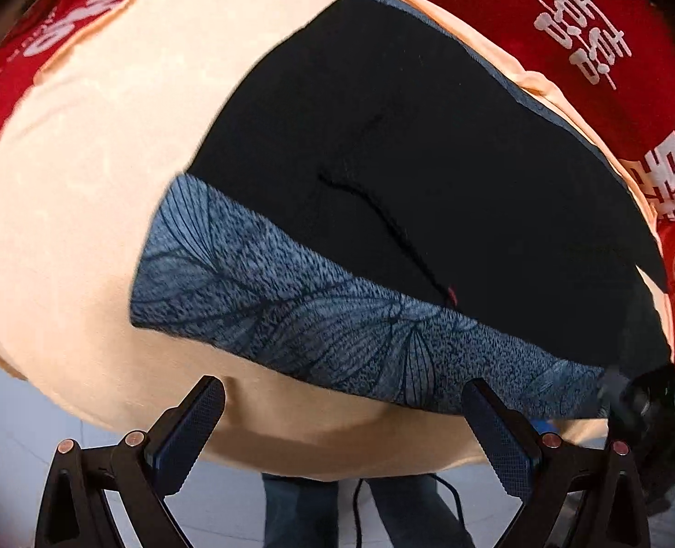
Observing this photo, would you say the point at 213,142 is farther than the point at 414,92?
No

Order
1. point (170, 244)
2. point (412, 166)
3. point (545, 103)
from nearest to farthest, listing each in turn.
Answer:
point (170, 244) < point (412, 166) < point (545, 103)

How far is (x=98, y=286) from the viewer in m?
0.107

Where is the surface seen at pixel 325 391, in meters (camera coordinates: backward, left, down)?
(-0.136, 0.006, 0.060)

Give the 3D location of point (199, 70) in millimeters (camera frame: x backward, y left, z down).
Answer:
(-135, 91, -136)

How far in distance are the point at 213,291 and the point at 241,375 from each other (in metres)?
0.045

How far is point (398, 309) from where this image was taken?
0.132 m

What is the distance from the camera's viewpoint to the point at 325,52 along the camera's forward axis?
15.6 cm

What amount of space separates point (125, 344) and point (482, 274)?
19.9cm

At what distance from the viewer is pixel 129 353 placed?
0.112 metres

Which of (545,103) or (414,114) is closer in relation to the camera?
(414,114)

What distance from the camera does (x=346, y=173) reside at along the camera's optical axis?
134 mm

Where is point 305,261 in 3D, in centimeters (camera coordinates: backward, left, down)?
(-12.2, 1.4, -0.5)

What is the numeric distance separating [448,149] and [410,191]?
0.053m

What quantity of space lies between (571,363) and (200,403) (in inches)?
10.16

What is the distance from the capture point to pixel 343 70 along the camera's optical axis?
15.3 cm

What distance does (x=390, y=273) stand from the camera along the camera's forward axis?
0.438 feet

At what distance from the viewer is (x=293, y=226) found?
12.2 centimetres

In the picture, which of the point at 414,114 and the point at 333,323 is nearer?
the point at 333,323

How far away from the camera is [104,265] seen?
109 mm

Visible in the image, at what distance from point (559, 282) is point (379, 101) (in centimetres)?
18.8

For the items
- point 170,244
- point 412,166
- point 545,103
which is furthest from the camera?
point 545,103

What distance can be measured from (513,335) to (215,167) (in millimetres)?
190
